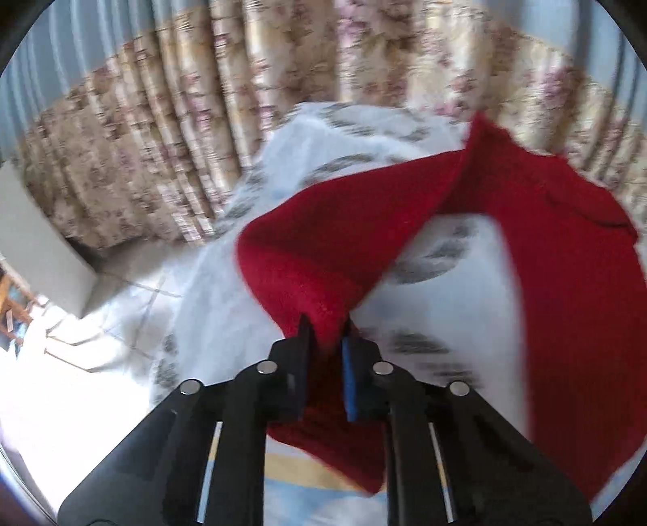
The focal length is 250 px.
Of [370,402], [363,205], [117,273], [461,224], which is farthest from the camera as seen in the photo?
[117,273]

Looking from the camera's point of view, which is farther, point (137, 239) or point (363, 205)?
point (137, 239)

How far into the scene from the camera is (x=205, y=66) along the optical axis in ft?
1.315

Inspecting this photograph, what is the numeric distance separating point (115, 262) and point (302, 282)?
150.6 centimetres

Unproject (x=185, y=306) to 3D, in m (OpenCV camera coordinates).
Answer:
(-0.100, 0.034, 0.159)

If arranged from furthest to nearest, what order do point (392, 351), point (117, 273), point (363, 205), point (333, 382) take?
point (117, 273)
point (363, 205)
point (392, 351)
point (333, 382)

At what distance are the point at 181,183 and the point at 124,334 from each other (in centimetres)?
75.6

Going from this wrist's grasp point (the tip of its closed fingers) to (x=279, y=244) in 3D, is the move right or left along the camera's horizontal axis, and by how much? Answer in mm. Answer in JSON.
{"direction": "left", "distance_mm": 27}

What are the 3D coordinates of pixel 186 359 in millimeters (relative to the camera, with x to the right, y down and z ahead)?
(-90, 65, 136)

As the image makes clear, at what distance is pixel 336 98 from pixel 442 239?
0.491 m

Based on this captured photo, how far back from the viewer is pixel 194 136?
563 millimetres

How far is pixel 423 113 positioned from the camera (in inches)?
14.03

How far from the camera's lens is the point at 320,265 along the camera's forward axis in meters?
0.138

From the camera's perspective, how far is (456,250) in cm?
18.2

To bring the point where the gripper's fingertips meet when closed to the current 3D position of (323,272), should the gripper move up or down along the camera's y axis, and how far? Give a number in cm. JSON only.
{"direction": "up", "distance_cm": 2.8}

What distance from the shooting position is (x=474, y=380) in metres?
0.123

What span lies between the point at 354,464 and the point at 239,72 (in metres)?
0.652

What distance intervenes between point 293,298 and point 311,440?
0.232ft

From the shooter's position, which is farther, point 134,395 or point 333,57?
point 134,395

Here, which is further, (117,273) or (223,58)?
(117,273)

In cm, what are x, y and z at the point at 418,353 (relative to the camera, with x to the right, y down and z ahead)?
(5.8, 5.8, 13.8)

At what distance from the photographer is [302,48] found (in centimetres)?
42.4

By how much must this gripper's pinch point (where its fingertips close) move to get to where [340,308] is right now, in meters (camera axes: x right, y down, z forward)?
(0.008, -0.013, -0.021)

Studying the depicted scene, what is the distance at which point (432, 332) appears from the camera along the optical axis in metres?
0.145

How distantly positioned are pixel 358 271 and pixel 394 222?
45 millimetres

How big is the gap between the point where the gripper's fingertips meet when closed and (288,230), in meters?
0.064

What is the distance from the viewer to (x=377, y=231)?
0.161 meters
